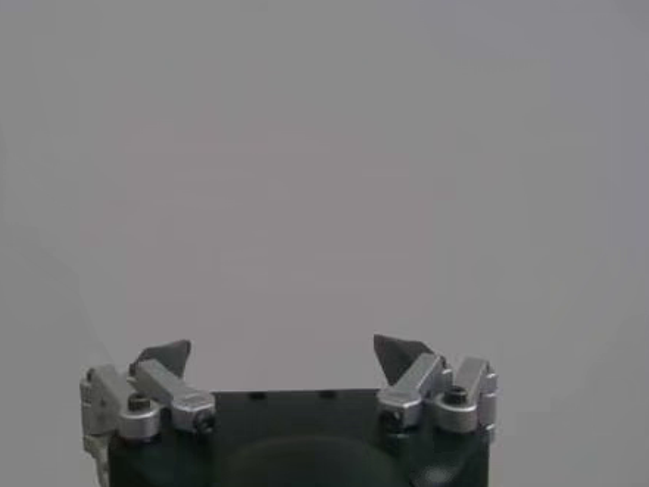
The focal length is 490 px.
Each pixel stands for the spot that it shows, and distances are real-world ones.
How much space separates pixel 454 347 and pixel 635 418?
177 millimetres

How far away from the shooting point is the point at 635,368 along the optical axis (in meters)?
0.504

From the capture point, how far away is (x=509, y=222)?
52.7 cm

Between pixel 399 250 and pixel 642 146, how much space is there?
0.263 metres

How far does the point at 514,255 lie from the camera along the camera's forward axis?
1.722 ft

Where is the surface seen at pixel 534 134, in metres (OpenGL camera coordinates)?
(0.216, 0.113, -0.528)

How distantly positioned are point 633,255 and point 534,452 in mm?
219

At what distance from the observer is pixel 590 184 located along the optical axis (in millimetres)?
523

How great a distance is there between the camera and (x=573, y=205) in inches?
20.60

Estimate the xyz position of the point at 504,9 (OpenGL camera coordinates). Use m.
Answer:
(0.181, 0.239, -0.514)

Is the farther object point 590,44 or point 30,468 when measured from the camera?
point 590,44

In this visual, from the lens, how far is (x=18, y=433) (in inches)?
18.78

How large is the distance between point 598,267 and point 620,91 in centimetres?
18.0

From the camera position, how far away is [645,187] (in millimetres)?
517

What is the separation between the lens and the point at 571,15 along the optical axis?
20.53 inches

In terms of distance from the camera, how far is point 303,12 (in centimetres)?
49.1

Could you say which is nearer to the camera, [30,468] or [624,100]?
[30,468]

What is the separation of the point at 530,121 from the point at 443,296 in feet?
0.666

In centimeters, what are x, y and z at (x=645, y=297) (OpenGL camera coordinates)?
(31.2, -5.3, -50.9)

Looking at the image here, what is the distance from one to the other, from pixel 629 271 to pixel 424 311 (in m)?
0.201
